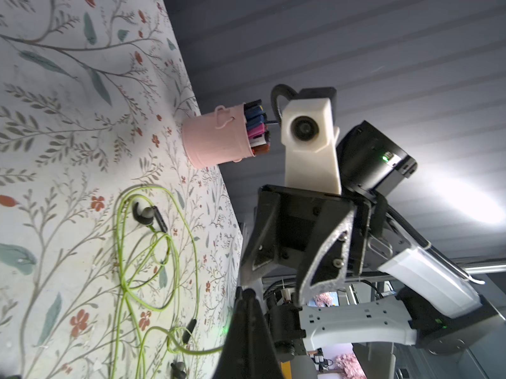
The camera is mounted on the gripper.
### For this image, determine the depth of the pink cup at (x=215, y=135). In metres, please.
0.362 meters

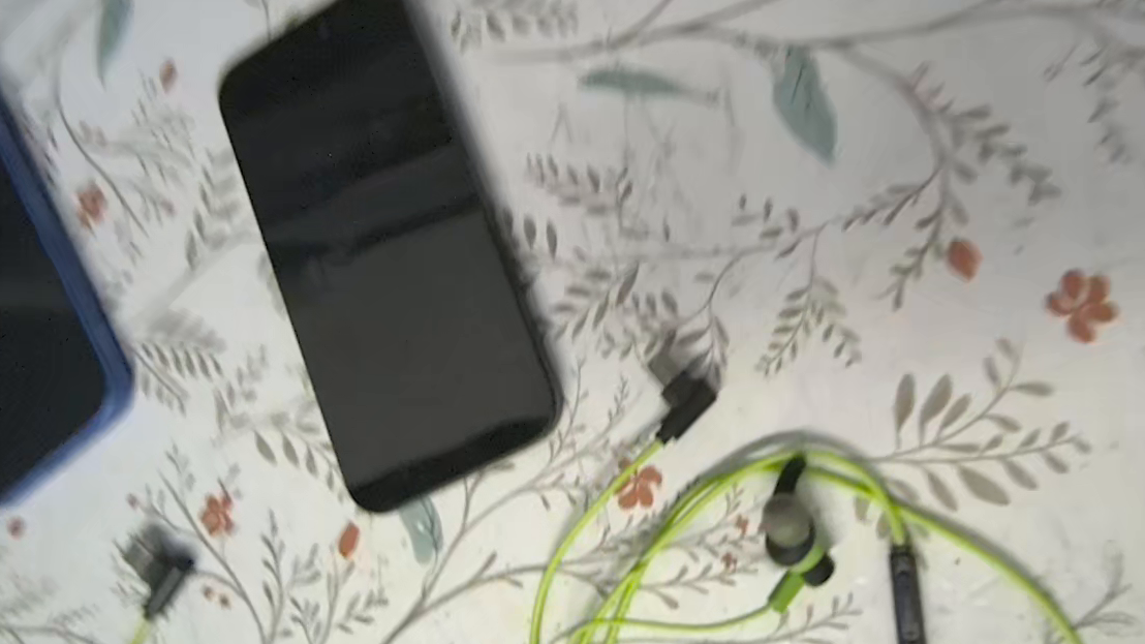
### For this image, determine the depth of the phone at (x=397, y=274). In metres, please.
0.212 meters

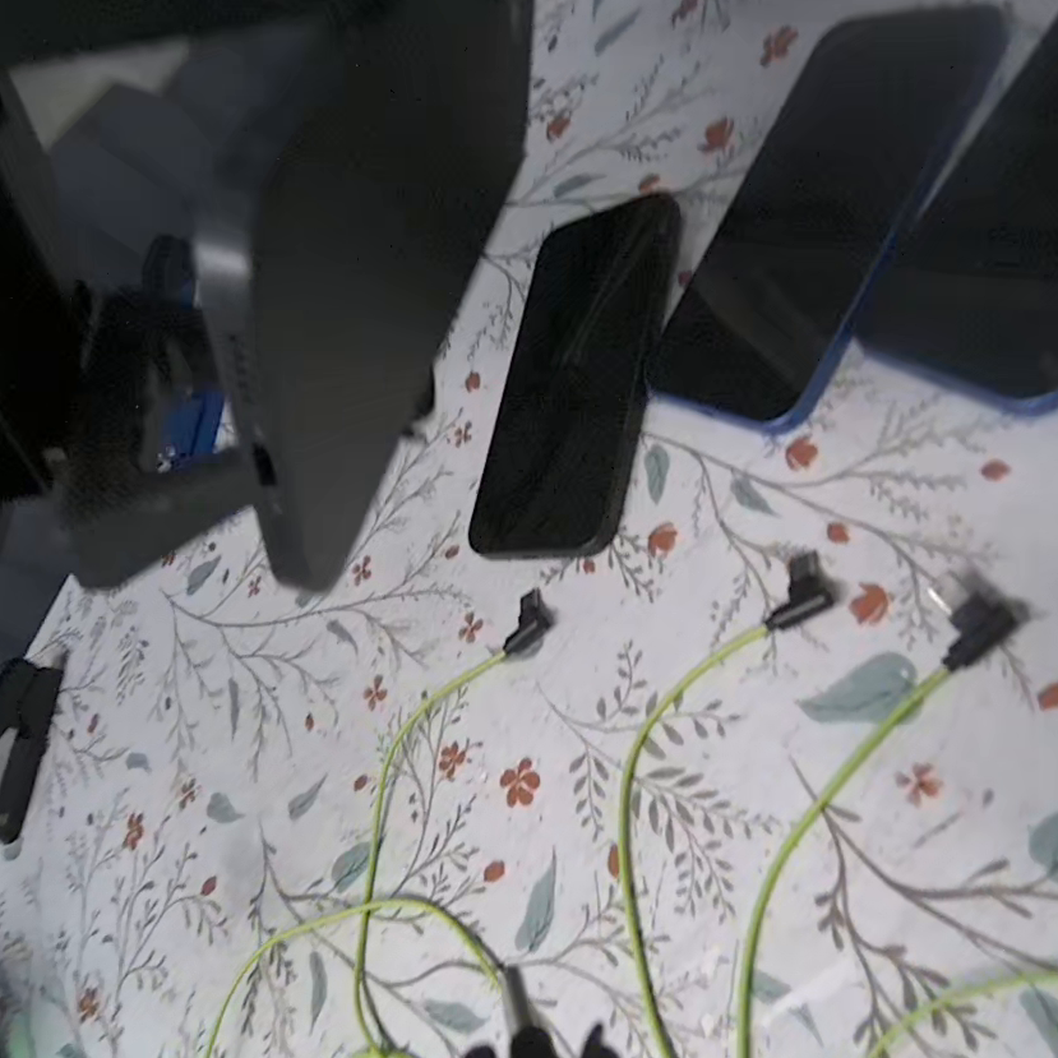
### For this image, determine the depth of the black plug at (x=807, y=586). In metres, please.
0.255 meters

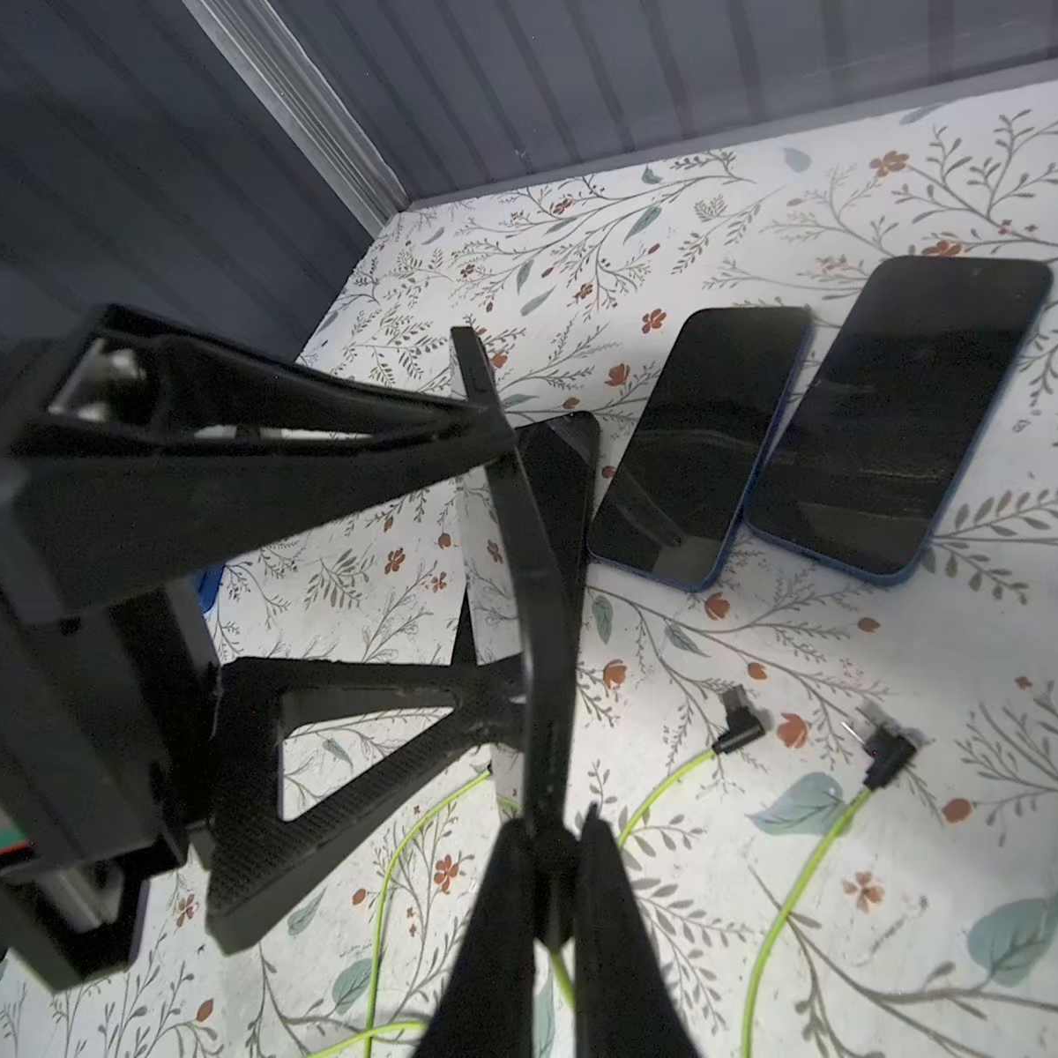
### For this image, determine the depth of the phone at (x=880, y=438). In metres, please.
0.247 meters

